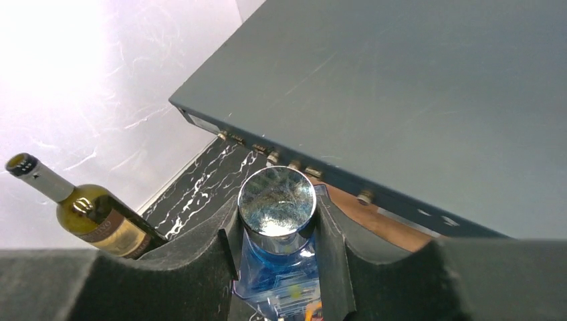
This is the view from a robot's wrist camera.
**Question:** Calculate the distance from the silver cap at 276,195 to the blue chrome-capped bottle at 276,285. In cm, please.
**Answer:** roughly 5.0 cm

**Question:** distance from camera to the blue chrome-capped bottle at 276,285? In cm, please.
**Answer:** The depth is 14.1 cm.

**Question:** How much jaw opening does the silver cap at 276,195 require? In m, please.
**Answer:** Best guess: 0.031 m.

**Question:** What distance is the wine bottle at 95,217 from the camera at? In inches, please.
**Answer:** Somewhere near 15.7 in.

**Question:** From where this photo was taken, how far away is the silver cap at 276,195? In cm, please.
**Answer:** It's roughly 12.2 cm from the lens.

